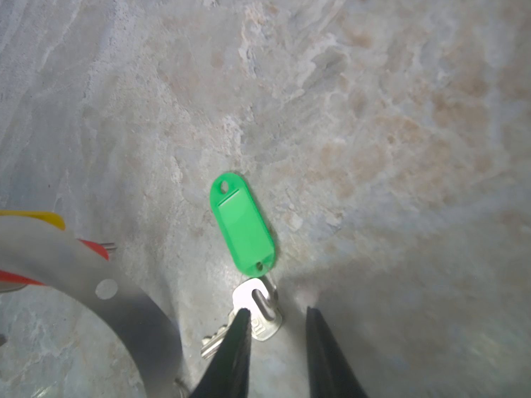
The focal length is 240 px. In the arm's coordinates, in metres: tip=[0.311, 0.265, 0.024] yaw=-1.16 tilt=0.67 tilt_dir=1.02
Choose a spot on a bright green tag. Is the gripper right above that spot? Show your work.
Bright green tag: pixel (233, 207)
Going straight down, the gripper lands at: (285, 310)
Offset right in the picture: about -0.024 m
Offset up in the picture: about 0.042 m
Picture right, in the arm's axes = (cos(yaw), sin(yaw)) = (cos(-1.16), sin(-1.16)) = (0.399, -0.917)
Picture up, in the arm's axes = (-sin(yaw), cos(yaw)) = (0.917, 0.399)
Move = offset right * picture right + offset up * picture up = -0.024 * (0.399, -0.917) + 0.042 * (0.917, 0.399) = (0.029, 0.039) m
New position = tip + move = (0.311, 0.265) + (0.029, 0.039) = (0.340, 0.304) m
Distance to move = sqrt(0.029^2 + 0.039^2) = 0.049 m
Lined up (within 0.02 m)? 0.049 >= 0.02, so no
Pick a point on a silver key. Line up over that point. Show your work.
Silver key: pixel (255, 297)
Going straight down, the gripper lands at: (285, 310)
Offset right in the picture: about -0.014 m
Offset up in the picture: about 0.003 m
Picture right, in the arm's axes = (cos(yaw), sin(yaw)) = (cos(-1.16), sin(-1.16)) = (0.399, -0.917)
Picture up, in the arm's axes = (-sin(yaw), cos(yaw)) = (0.917, 0.399)
Move = offset right * picture right + offset up * picture up = -0.014 * (0.399, -0.917) + 0.003 * (0.917, 0.399) = (-0.003, 0.014) m
New position = tip + move = (0.311, 0.265) + (-0.003, 0.014) = (0.308, 0.279) m
Distance to move = sqrt((-0.003)^2 + 0.014^2) = 0.014 m
Already lined up (within 0.02 m)? 0.014 < 0.02, so yes
